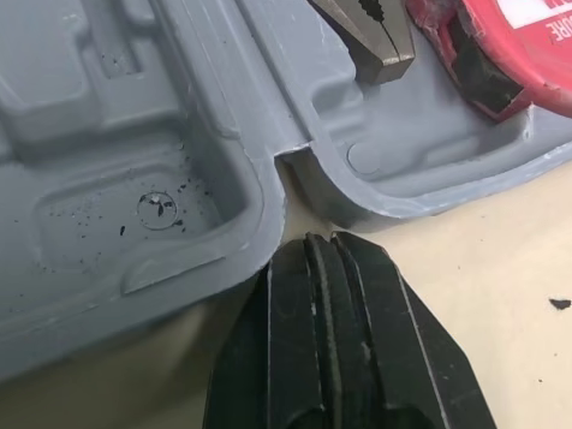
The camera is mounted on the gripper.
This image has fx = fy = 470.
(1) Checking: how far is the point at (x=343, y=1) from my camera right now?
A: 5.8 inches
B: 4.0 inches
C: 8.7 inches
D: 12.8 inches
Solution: B
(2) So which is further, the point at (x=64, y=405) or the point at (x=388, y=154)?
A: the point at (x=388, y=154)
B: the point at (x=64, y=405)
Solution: A
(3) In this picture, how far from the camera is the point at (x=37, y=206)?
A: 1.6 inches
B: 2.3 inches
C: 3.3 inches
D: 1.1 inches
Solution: C
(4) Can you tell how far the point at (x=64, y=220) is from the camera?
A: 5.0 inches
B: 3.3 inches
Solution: B
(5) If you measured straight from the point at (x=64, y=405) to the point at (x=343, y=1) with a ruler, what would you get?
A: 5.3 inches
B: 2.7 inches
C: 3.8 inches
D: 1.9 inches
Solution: C
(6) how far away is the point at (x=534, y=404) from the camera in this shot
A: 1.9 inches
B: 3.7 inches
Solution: B
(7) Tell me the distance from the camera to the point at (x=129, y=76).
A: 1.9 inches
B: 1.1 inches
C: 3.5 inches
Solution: C
